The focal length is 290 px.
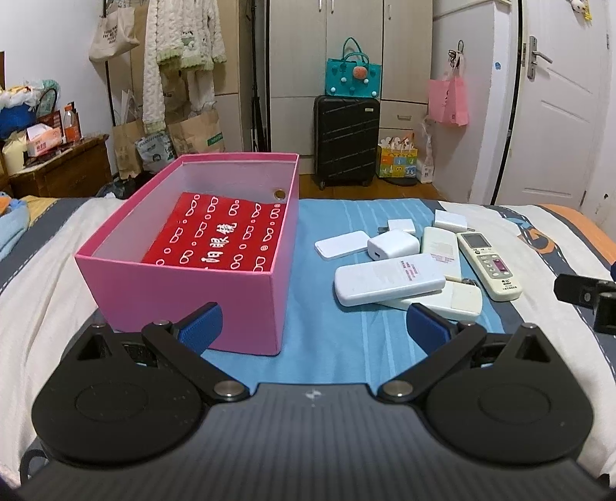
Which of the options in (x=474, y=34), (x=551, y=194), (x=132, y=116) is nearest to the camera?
(x=474, y=34)

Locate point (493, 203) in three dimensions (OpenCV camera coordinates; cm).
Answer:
(96.8, -18.8, 130.5)

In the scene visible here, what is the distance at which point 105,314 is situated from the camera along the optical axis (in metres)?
0.251

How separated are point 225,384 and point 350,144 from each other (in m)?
1.598

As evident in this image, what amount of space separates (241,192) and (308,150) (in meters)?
1.363

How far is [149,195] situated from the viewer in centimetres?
35.8

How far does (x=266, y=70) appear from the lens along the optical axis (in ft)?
4.209

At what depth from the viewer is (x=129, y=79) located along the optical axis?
4.359 ft

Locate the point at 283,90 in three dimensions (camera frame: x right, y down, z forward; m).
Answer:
(-0.159, -0.857, 1.514)

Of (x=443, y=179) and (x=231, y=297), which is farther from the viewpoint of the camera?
(x=443, y=179)

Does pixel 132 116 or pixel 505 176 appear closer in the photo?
pixel 505 176

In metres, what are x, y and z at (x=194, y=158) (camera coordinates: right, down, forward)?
(-0.195, -0.133, 0.443)

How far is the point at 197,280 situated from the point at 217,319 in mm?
92

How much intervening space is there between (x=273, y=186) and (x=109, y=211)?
0.394 metres

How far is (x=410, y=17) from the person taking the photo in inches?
52.04

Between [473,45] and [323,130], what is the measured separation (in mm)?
971

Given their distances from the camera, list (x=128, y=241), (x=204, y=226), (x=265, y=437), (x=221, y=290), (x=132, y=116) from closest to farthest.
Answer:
(x=265, y=437) < (x=221, y=290) < (x=128, y=241) < (x=204, y=226) < (x=132, y=116)

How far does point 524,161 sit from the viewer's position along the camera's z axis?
1.131 metres

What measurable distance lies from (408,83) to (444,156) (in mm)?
526

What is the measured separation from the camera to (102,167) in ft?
3.171

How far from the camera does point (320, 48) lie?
139.7 centimetres

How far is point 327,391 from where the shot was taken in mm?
60
